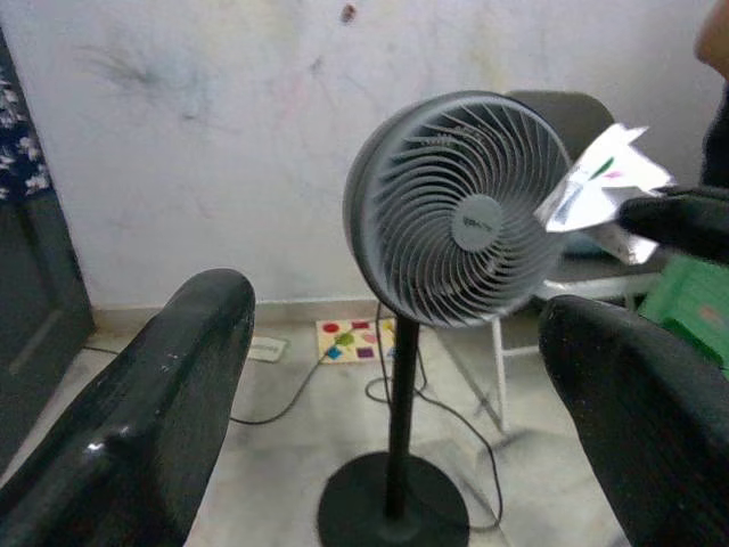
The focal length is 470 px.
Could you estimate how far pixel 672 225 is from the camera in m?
0.229

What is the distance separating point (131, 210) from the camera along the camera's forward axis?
1.127 metres

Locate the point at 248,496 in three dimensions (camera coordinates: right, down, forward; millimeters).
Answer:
(-225, 430, 882)

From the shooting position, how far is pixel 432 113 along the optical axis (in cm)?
45.5

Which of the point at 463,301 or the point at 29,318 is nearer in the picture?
the point at 463,301

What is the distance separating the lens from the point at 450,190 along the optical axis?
481mm

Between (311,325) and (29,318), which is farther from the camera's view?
(311,325)

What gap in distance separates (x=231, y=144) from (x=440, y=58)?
536mm

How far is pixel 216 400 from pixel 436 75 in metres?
1.167

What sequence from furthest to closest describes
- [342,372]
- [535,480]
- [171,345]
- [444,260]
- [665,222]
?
1. [342,372]
2. [535,480]
3. [444,260]
4. [665,222]
5. [171,345]

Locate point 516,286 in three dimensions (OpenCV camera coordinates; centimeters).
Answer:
(17.6, 1.8, 54.4)

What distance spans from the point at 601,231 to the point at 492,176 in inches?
9.10

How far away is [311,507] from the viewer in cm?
87.1

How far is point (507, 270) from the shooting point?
0.536 meters

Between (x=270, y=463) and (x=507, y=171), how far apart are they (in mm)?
756

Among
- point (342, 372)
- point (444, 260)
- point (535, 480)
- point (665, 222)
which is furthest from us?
point (342, 372)

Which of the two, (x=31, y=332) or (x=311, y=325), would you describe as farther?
(x=311, y=325)

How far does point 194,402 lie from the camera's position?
2.65 inches

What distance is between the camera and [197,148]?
1.093 m

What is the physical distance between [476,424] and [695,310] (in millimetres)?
497

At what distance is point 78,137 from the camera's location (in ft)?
3.400

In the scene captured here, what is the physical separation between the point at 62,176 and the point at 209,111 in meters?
0.372

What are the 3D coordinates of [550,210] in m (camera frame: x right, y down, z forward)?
(0.110, -0.036, 0.276)
